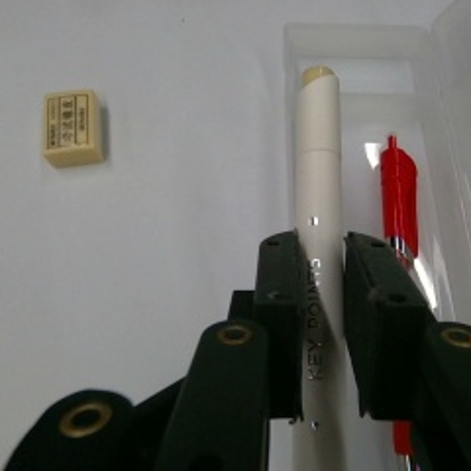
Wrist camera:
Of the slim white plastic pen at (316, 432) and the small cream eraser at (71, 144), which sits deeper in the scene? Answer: small cream eraser
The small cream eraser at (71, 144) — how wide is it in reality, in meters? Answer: 0.024
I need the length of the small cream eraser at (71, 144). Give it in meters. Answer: 0.034
